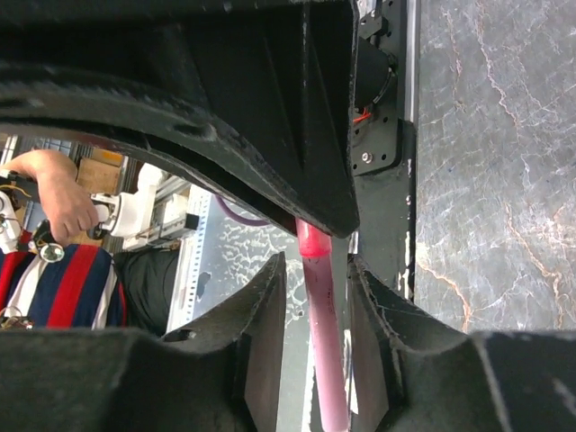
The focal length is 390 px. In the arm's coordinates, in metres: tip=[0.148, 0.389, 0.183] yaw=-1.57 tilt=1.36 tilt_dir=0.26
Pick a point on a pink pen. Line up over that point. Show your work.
Pink pen: at (313, 240)
Going straight down, the gripper lands at: (317, 261)
Gap right in the image ≈ 0.008 m
Gap up in the image ≈ 0.005 m
Image right, in the arm's axes = (cos(yaw), sin(yaw)) = (cos(-1.57), sin(-1.57)) = (0.001, -1.000)
Image up, in the arm's axes = (-sin(yaw), cos(yaw)) = (1.000, 0.001)
Move = gap right × image right + gap up × image up = 0.008 × (0.001, -1.000) + 0.005 × (1.000, 0.001) = (0.005, -0.008) m
Goal = tip + move = (0.148, 0.389) + (0.005, -0.008) = (0.153, 0.381) m
Length of the move = √(0.005² + (-0.008)²) = 0.009 m
Lined up already (within 0.02 m)? 0.009 < 0.02, so yes
